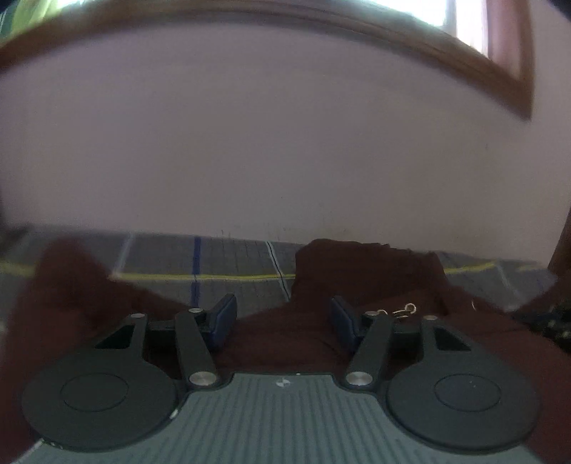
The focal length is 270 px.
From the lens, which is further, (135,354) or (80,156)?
(80,156)

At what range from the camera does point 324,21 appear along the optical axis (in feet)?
0.893

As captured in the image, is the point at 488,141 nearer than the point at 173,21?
No

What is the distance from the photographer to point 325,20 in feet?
0.885

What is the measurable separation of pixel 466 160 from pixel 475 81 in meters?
0.151

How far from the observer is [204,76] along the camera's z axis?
30.2 cm

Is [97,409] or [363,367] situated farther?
[363,367]

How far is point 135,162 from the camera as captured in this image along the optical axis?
0.339m

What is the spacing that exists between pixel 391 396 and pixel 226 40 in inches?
15.31

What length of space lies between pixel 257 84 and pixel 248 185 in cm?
14.6

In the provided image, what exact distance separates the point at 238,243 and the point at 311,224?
118 millimetres

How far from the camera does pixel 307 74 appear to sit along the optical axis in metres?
0.316

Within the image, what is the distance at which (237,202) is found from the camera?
1.287ft

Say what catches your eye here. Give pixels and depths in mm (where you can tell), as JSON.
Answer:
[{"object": "small metal clasp", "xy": [406, 308]}, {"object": "checked bed", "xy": [242, 257], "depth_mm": 367}, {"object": "pale wall", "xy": [285, 142], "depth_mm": 360}]

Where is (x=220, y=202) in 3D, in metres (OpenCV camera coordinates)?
(-0.089, -0.050, 0.388)

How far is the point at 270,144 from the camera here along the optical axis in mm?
359

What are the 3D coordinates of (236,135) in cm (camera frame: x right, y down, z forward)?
(-6.1, -13.8, 34.7)

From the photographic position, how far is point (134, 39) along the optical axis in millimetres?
254
